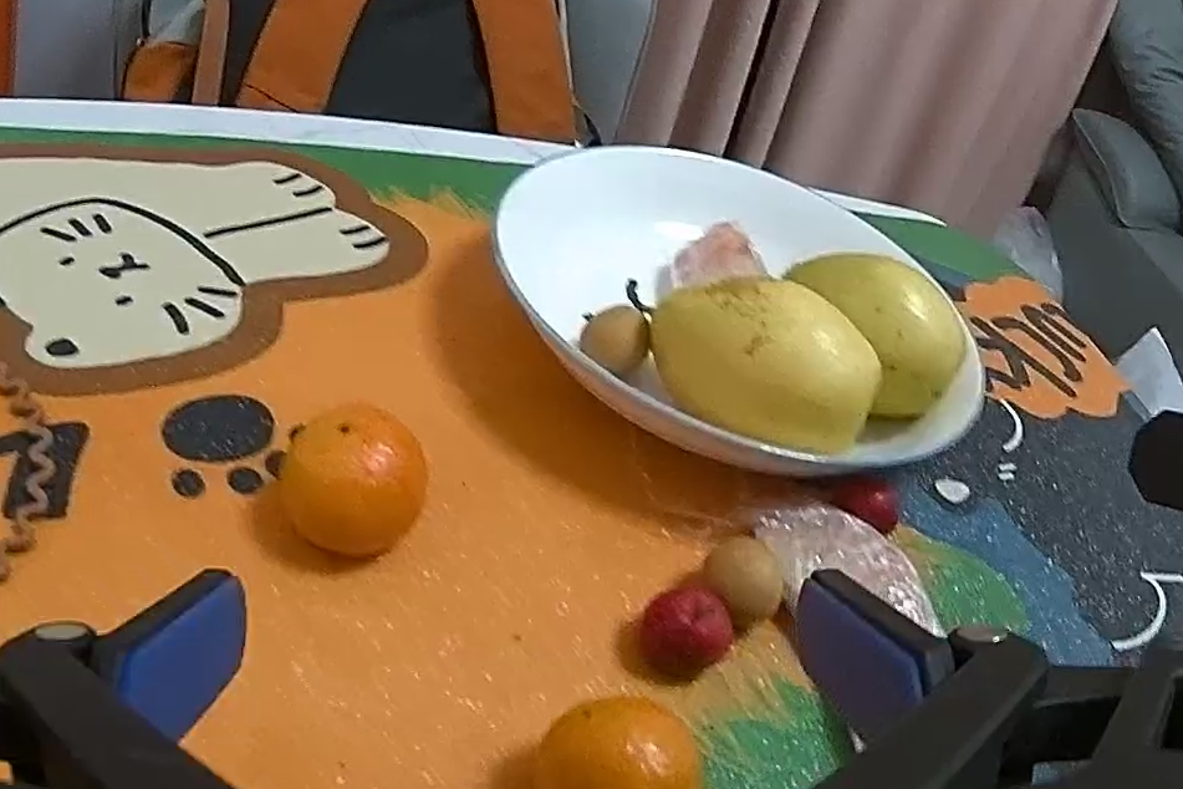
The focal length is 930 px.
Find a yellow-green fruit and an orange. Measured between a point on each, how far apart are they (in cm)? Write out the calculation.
Yellow-green fruit: pixel (759, 359), depth ≈ 28.5 cm
Orange: pixel (351, 477), depth ≈ 24.4 cm
Offset in the image plane ≈ 12.4 cm
Depth offset = 28.5 - 24.4 = 4.1 cm
Total distance = sqrt(offset in the image plane^2 + depth offset^2) = sqrt(12.4^2 + 4.1^2) = 13.1 cm
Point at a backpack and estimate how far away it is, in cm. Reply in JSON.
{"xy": [345, 5], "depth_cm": 66.2}
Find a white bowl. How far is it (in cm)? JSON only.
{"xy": [593, 218], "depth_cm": 39.7}
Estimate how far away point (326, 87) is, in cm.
64.2
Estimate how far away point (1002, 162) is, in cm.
185.3
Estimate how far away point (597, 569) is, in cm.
27.6
